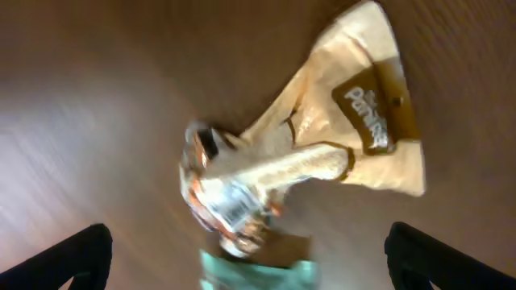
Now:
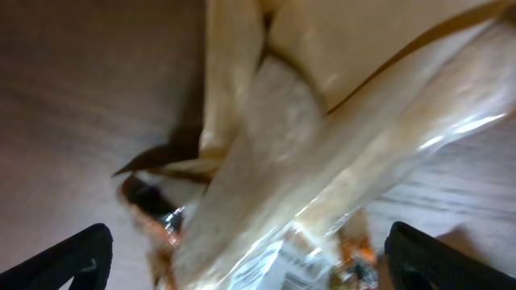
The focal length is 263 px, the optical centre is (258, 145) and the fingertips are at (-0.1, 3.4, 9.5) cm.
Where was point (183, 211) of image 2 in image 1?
[218, 155]
